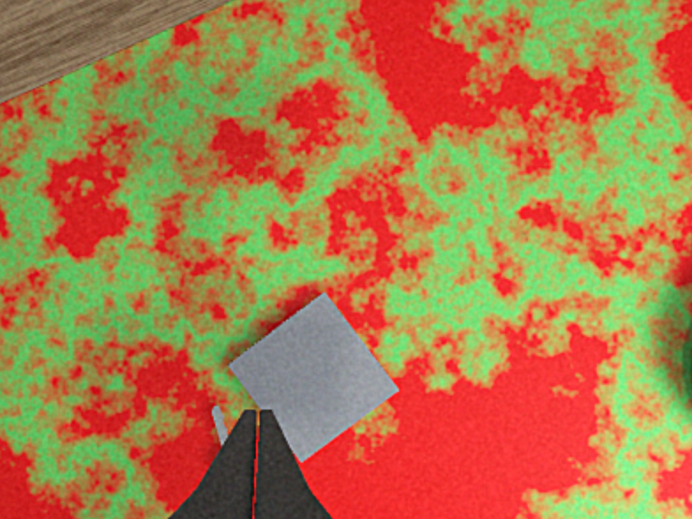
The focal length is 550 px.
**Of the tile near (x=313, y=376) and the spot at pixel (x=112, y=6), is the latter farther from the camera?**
Yep

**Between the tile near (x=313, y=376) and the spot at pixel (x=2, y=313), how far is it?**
About 218 millimeters

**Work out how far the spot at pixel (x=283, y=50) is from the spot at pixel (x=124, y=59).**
About 108 millimeters

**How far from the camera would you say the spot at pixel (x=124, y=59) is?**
About 362 millimeters

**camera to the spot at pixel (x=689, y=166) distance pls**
About 382 millimeters

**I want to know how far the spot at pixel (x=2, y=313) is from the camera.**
About 360 millimeters

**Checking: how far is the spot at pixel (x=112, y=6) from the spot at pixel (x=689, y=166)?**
About 960 millimeters

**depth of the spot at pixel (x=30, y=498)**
About 363 millimeters

